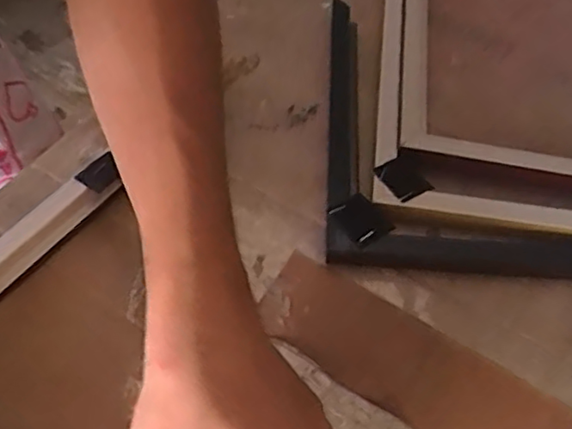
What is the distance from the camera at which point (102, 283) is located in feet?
1.064

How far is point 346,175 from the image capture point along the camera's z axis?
0.344m

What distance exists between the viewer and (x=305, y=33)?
426mm

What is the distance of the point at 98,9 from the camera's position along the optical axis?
0.947 feet

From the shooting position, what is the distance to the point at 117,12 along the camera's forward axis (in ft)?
0.915

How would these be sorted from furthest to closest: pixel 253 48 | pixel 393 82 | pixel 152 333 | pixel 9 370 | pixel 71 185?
pixel 253 48, pixel 393 82, pixel 71 185, pixel 9 370, pixel 152 333

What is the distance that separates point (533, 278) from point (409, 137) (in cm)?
10.2

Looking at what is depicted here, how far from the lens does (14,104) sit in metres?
0.494

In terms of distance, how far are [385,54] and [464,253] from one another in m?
0.149

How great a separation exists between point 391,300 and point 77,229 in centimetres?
17.3

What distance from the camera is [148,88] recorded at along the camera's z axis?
267mm

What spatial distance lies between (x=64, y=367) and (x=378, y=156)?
20.1 centimetres

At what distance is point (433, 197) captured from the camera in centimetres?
32.5

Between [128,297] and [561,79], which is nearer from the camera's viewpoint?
[128,297]

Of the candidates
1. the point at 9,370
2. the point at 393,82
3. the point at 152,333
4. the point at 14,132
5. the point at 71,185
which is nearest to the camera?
the point at 152,333

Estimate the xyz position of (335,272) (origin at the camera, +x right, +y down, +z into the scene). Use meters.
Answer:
(0.026, 0.030, 0.317)

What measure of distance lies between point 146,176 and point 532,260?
20.5cm

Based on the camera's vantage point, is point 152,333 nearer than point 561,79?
Yes

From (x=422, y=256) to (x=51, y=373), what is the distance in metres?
0.196

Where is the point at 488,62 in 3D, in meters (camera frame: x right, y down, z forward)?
(0.146, -0.109, 0.430)

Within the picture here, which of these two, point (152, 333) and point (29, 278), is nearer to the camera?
point (152, 333)

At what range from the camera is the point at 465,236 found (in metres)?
0.320

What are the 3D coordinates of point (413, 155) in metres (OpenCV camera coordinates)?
(0.072, -0.033, 0.339)
